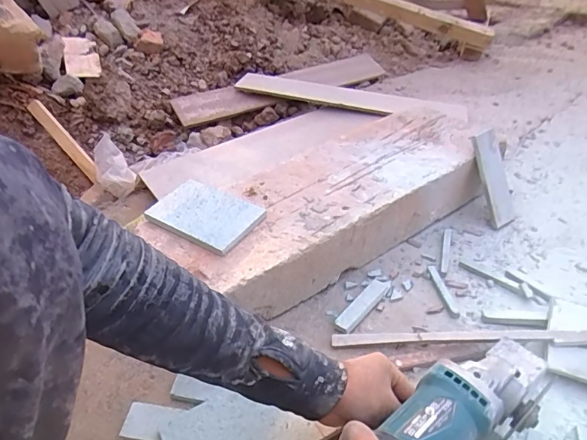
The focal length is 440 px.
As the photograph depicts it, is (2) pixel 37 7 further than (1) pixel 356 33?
No

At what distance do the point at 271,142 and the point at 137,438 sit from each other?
680 mm

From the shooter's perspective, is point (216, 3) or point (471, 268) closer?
point (471, 268)

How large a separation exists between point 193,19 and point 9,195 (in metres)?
1.27

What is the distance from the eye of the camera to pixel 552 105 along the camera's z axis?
3.799 ft

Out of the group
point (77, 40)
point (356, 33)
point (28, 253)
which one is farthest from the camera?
point (356, 33)

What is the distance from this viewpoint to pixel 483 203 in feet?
2.70

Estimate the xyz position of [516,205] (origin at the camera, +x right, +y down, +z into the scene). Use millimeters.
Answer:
(390, -25, 814)

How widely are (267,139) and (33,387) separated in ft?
2.88

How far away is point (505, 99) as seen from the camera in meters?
1.14

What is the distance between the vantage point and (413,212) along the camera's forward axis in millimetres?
704

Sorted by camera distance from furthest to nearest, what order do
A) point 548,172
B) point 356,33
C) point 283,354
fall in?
point 356,33, point 548,172, point 283,354

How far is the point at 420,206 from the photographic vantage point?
706 millimetres

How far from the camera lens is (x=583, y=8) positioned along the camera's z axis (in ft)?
5.19

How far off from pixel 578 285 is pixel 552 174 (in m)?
0.32

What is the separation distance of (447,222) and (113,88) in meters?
0.77

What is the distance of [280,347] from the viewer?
0.38 meters

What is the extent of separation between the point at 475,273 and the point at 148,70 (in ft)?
2.93

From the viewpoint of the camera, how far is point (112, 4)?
3.766ft

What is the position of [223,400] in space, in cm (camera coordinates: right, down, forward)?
(-8.0, 20.5, 49.6)

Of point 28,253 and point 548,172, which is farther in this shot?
point 548,172

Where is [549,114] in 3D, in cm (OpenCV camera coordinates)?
(60.2, -25.0, 110.8)

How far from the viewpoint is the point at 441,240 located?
73.9 cm
